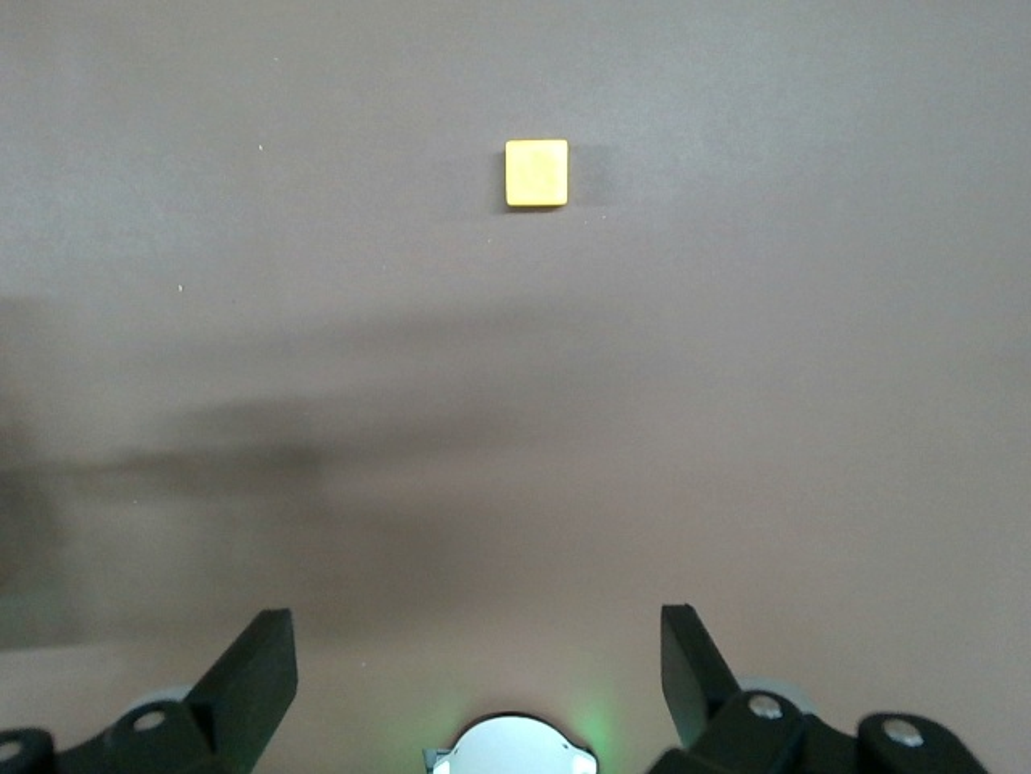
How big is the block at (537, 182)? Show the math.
True size ≈ 5.4 cm
Edges: (537, 139), (537, 208)
Apparent size = 208 − 139 = 69 px
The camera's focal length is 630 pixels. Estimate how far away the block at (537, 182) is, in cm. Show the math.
Distance = focal length × true size ÷ apparent size = 630 × 5.4 ÷ 69 = 49.3 cm
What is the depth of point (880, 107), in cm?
52.0
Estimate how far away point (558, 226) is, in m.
0.559
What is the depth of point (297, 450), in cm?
62.9
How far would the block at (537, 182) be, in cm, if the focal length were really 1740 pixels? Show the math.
Distance = focal length × true size ÷ apparent size = 1740 × 5.4 ÷ 69 = 136.2 cm
